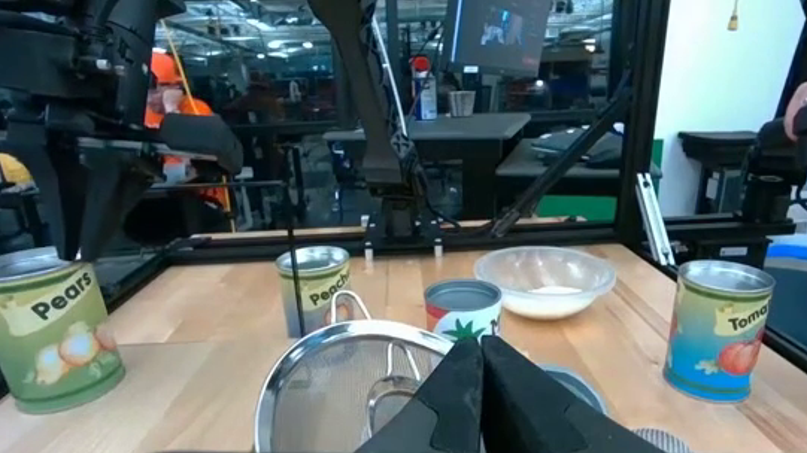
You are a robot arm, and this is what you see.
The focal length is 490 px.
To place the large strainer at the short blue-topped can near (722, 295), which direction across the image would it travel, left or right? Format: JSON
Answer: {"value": "right"}
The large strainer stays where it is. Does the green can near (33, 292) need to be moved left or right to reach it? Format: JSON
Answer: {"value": "right"}
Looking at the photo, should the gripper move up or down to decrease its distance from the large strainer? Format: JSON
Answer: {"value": "down"}
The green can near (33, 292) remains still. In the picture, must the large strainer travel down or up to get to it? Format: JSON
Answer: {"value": "up"}
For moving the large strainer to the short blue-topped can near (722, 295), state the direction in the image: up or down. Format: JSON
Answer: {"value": "up"}
